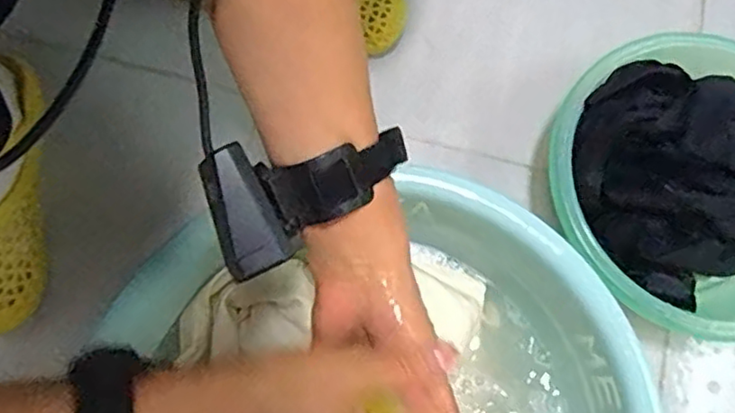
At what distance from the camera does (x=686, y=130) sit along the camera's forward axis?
488mm

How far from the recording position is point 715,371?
1.768ft

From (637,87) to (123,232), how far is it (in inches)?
18.56

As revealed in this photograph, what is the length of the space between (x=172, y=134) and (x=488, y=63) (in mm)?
314

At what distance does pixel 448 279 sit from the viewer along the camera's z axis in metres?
0.517

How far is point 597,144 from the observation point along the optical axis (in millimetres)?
507

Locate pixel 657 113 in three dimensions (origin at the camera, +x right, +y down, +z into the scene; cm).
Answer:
(22.9, -7.4, 49.5)

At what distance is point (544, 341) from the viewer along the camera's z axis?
506 mm

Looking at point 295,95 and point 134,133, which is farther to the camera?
point 134,133

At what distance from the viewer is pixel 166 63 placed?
62.0cm

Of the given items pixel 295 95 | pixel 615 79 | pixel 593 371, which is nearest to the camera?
pixel 295 95

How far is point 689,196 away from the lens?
482mm

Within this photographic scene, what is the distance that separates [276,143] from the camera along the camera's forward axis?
1.149 ft

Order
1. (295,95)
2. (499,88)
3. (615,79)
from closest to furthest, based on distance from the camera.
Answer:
(295,95)
(615,79)
(499,88)

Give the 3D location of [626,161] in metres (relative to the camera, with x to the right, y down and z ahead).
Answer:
(0.204, -0.035, 0.498)

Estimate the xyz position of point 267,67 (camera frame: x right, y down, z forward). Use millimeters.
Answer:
(-52, -73, 336)

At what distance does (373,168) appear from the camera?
35.4cm

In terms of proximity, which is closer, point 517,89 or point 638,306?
point 638,306

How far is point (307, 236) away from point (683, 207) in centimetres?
29.8

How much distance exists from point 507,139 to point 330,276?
0.292m

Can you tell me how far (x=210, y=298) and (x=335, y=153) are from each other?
7.29 inches

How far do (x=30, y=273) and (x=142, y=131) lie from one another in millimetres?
164

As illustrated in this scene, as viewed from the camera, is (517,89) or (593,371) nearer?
(593,371)
